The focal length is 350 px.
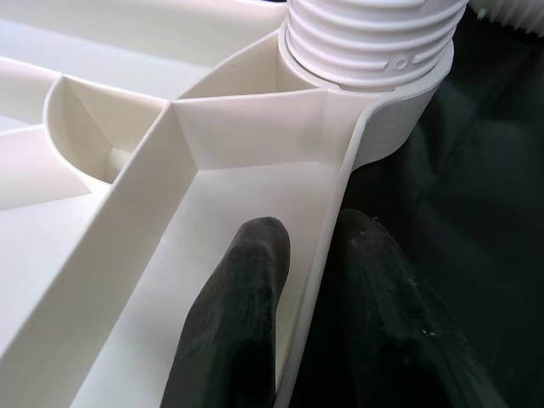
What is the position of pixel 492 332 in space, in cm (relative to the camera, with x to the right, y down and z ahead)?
(6.5, 3.8, 10.4)

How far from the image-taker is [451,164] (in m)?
0.139

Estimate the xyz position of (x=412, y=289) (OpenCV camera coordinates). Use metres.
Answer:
(0.025, 0.015, 0.063)

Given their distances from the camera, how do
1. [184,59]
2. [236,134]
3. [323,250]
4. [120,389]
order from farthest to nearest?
[184,59] > [236,134] > [120,389] > [323,250]

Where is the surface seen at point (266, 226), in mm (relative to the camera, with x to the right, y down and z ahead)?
(-2, 5, 87)

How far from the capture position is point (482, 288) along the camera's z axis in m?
0.111

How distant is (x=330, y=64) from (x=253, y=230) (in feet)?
0.206

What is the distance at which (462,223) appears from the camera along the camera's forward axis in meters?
0.125

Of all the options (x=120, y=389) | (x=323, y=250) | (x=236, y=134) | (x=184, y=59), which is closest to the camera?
(x=323, y=250)

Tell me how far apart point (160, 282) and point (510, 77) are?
7.25 inches

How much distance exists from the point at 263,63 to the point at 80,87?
2.86 inches

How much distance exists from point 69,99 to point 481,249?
6.39 inches

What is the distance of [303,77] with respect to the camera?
0.403 feet

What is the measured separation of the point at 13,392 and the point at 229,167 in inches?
3.90

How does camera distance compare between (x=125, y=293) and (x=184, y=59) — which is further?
(x=184, y=59)

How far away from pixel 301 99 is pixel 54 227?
0.351 feet

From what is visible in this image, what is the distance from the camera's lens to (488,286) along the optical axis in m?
0.111

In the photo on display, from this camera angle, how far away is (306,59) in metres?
0.116

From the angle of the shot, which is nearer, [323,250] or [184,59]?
[323,250]

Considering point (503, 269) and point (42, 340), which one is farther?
point (503, 269)

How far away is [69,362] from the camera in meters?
0.097

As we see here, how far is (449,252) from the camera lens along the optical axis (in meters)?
0.118

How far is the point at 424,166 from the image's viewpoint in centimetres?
13.8
